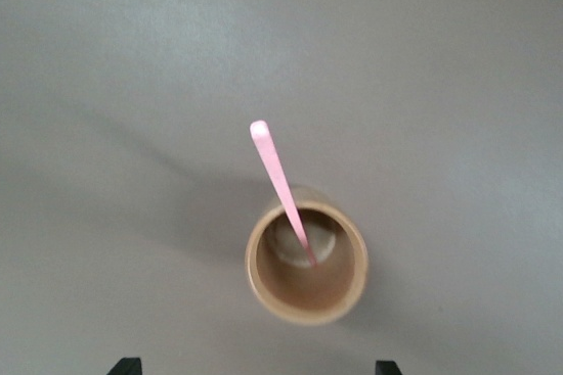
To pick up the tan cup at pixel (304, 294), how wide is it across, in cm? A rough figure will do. 9 centimeters
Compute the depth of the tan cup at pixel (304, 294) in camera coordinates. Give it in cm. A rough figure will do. 31 centimeters
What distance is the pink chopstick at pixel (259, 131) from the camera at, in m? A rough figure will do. 0.16 meters
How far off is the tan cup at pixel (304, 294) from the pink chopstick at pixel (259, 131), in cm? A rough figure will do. 17 centimeters
